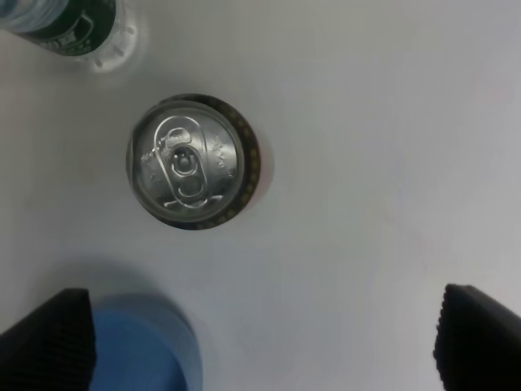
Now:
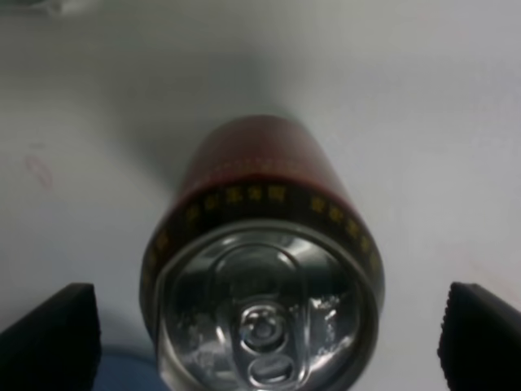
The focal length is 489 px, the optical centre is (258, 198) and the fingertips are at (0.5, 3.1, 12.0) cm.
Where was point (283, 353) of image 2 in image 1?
[196, 174]
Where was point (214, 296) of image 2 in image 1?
[158, 145]
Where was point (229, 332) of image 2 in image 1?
[166, 163]
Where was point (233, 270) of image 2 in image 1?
[167, 131]
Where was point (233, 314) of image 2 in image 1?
[167, 153]
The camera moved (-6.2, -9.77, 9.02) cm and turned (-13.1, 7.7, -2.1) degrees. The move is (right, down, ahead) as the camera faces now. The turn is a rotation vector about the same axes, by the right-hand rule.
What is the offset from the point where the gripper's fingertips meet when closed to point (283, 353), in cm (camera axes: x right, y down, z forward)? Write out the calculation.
Match in image 1: (196, 174)
Lens distortion: small
With the camera's turn undone = (196, 174) rotated by (13.1, -7.7, 2.1) degrees = (127, 52)
Shift in y = 52 - 353 = -301 px
Pixels from centre = 52 - 198 = -146 px
Depth = (focal length * move down - pixels from centre * move ahead) / shift = (489 * (-9.77) - (-146) * 9.02) / (-301) = (-4777.53 - (-1316.92)) / (-301) = -3460.61 / (-301) = 11.5 cm
Right of the camera = (x - centre x) * depth / focal length = (283 - 258) * 11.5 / 489 = 0.6 cm
Down from the camera = (y - centre y) * depth / focal length = (353 - 198) * 11.5 / 489 = 3.6 cm
From the fingertips = (right, down, depth) - fingertips = (0.6, 3.6, 11.5) - (0.5, 3.1, 12.0) = (0.1, 0.5, -0.5) cm
Between the fingers? yes
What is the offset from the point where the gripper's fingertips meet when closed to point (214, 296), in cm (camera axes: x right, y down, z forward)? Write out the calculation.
Match in image 1: (158, 145)
Lens distortion: small
With the camera's turn undone = (158, 145) rotated by (13.1, -7.7, 2.1) degrees = (84, 17)
Shift in y = 17 - 296 = -279 px
Pixels from centre = 17 - 198 = -181 px
Depth = (focal length * move down - pixels from centre * move ahead) / shift = (489 * (-9.77) - (-181) * 9.02) / (-279) = (-4777.53 - (-1632.62)) / (-279) = -3144.91 / (-279) = 11.3 cm
Right of the camera = (x - centre x) * depth / focal length = (214 - 258) * 11.3 / 489 = -1.0 cm
Down from the camera = (y - centre y) * depth / focal length = (296 - 198) * 11.3 / 489 = 2.3 cm
From the fingertips = (right, down, depth) - fingertips = (-1.0, 2.3, 11.3) - (0.5, 3.1, 12.0) = (-1.5, -0.8, -0.7) cm
Between the fingers? maybe
